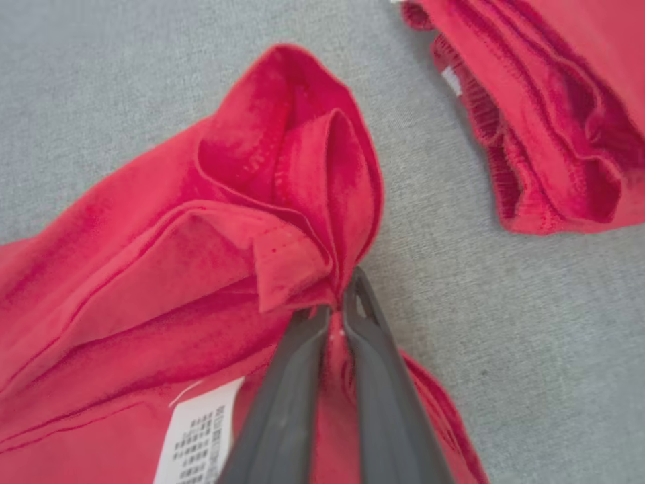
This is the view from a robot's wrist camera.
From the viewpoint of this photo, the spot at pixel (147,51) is 19.4 cm away.
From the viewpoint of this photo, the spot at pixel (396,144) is 15.6 cm away.
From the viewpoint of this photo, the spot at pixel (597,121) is 10.8 cm away.
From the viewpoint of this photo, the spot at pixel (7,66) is 21.3 cm away.
